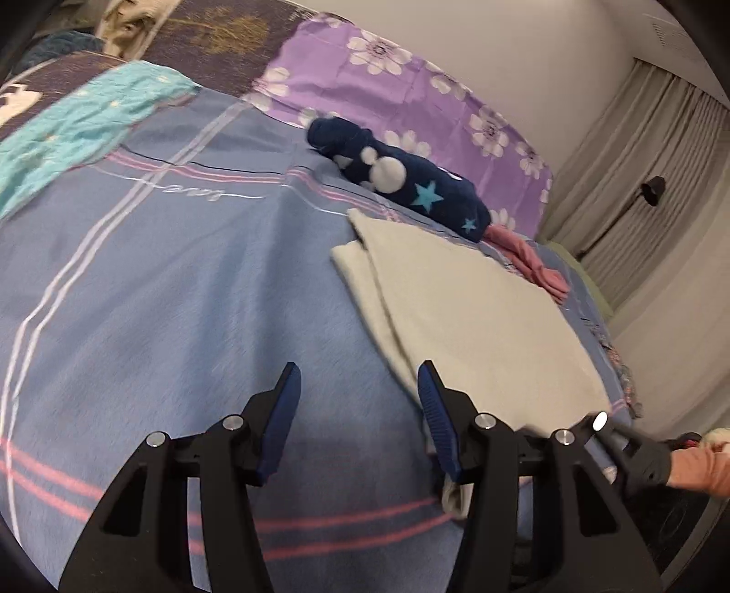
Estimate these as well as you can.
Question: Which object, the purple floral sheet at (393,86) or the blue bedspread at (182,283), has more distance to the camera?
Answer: the purple floral sheet

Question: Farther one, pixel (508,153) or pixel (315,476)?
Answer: pixel (508,153)

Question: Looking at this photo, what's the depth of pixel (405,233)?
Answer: approx. 0.304 m

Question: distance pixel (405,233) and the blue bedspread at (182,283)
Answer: approx. 0.231 m

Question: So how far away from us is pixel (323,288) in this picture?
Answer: approx. 0.196 m

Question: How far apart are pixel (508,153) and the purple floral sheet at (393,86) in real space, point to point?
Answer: approx. 0.629 m

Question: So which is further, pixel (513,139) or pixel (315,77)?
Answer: pixel (513,139)

